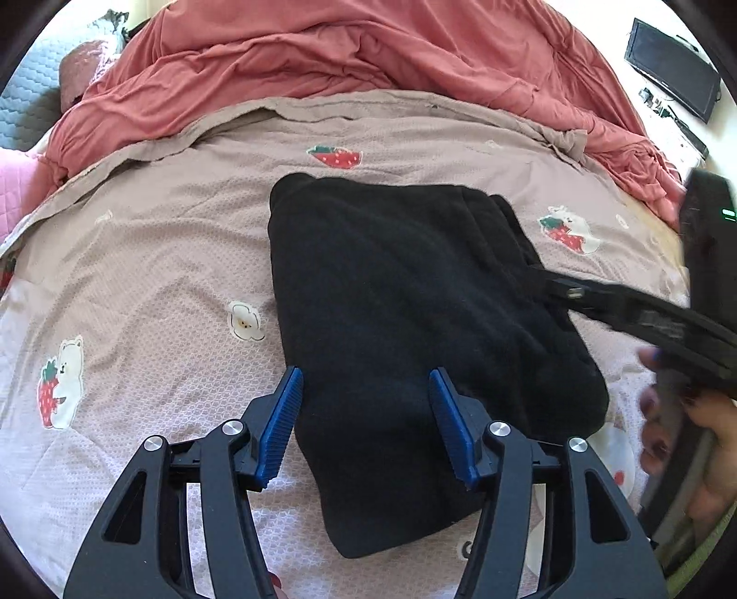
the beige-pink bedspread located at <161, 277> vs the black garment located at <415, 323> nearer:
The black garment
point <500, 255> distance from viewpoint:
6.8 inches
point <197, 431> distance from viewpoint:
5.5 inches
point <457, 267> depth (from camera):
6.4 inches
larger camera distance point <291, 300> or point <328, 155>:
Point <328, 155>
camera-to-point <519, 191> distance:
12.0 inches
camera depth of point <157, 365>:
6.3 inches
